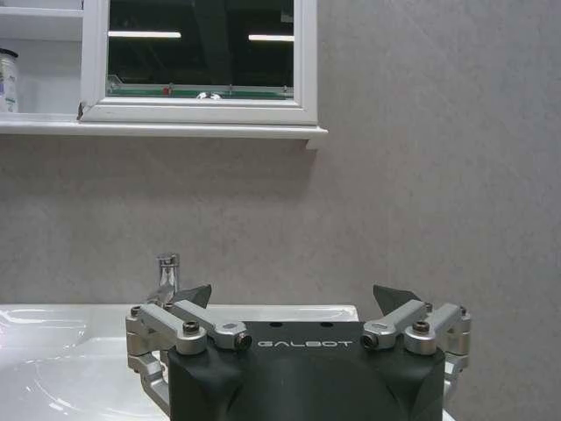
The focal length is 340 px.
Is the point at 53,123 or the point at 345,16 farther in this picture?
the point at 345,16

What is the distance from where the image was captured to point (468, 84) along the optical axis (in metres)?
0.807

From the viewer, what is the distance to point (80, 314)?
0.732 metres

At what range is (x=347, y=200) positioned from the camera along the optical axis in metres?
0.788

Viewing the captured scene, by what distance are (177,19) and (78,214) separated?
0.478 meters

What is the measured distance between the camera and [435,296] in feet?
2.574

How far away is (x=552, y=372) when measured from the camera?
782 millimetres

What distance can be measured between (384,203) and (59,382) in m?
0.741

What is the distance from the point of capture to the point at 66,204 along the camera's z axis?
768mm

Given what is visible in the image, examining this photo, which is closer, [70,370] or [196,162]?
[70,370]

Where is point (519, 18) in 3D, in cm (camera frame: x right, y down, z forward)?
(59.1, -47.1, 81.8)

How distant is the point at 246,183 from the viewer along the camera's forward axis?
782mm

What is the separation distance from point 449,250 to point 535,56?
51.7 centimetres

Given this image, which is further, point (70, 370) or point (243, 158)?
point (243, 158)

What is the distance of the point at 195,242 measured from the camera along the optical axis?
77.3 centimetres

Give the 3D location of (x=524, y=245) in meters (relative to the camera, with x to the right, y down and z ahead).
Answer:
(0.587, 0.075, 0.794)

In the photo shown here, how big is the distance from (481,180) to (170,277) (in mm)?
736

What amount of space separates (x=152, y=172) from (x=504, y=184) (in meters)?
0.823

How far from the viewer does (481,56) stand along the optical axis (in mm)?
811

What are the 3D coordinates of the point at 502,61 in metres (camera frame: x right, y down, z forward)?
(0.548, -0.365, 0.812)

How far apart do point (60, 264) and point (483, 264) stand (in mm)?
972
